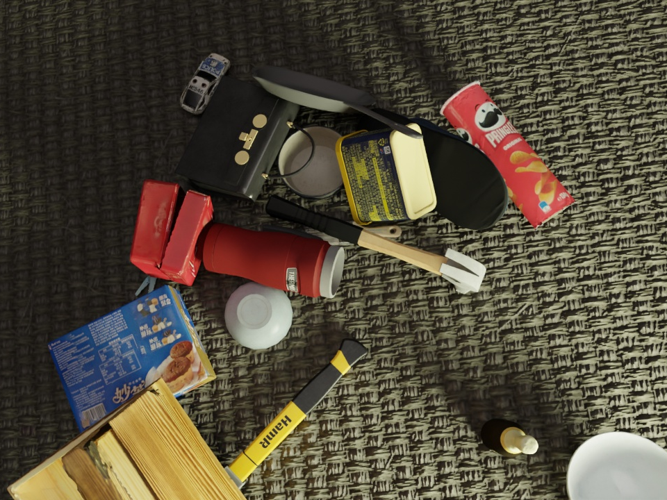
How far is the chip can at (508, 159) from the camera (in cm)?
95.2
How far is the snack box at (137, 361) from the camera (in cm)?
96.1
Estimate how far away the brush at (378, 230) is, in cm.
98.7
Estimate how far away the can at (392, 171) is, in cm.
92.2
